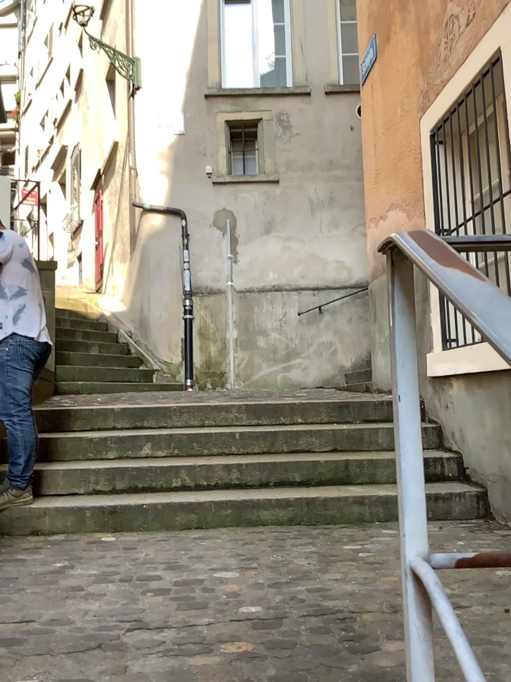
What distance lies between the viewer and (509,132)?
3.06 meters

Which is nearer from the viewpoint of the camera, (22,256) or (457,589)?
(457,589)

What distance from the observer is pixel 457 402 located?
3841 mm

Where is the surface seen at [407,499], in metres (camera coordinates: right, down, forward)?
(0.21, 0.22, 0.91)

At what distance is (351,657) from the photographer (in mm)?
1735

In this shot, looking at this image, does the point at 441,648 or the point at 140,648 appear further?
the point at 140,648

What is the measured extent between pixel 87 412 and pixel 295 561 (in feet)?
6.97

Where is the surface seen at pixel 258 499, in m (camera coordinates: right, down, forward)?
(0.02, 0.85, 3.60)

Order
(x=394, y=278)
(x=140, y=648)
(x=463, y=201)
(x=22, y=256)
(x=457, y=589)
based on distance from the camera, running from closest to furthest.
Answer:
(x=394, y=278) → (x=140, y=648) → (x=457, y=589) → (x=22, y=256) → (x=463, y=201)

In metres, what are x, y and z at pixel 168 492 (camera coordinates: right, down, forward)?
(-0.48, 0.84, 3.70)

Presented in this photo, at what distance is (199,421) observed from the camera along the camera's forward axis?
14.4 ft

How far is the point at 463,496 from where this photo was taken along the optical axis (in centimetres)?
361

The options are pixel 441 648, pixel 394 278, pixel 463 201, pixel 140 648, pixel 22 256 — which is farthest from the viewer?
pixel 463 201

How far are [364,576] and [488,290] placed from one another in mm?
2048

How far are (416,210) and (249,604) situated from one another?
3.29 m

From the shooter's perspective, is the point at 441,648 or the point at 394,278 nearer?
the point at 394,278

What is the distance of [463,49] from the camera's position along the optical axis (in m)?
3.62

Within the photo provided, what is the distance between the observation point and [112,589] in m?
2.40

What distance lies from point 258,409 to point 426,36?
2670mm

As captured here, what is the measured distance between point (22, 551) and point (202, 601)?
1.12 m

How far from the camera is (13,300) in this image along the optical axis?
3.44 metres

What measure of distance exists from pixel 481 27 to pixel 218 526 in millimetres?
2893

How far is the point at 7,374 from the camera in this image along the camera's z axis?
3.42 metres
